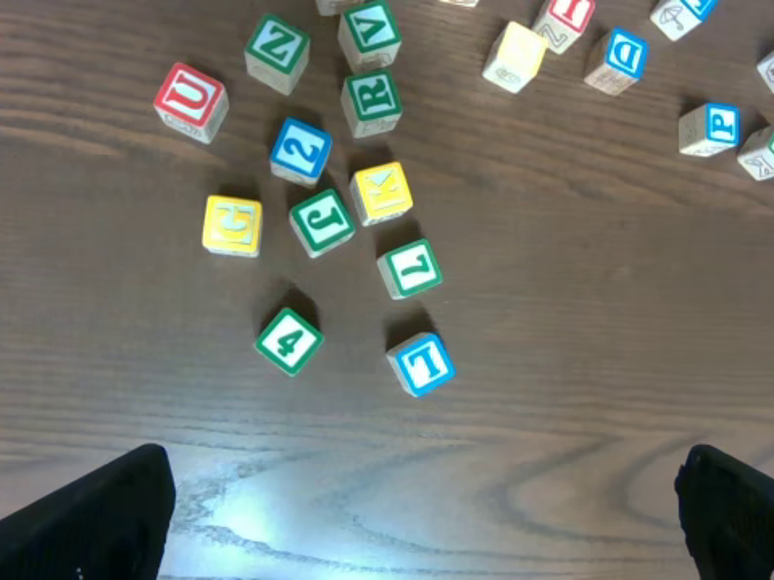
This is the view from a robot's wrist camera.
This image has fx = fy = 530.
Sideways and up-down adjustment to point the claw at the blue-topped block near (x=305, y=142)?
(A) left 7.0 cm, up 1.4 cm
(B) right 7.0 cm, up 1.4 cm
-> A
Along the approach axis only, how far from the fingertips to the blue-topped block near (x=305, y=142)?
(A) 48.8 cm
(B) 25.1 cm
(C) 95.0 cm
(D) 184.8 cm
-> B
What forward advance puts the fingertips level with the yellow block near (x=233, y=223)?
(A) 65.3 cm
(B) 113.2 cm
(C) 21.7 cm
(D) 37.7 cm
-> C
Relative to my fingertips, how far to the side is the yellow block near (x=233, y=223)?
(A) right 10.9 cm
(B) left 10.9 cm
-> B
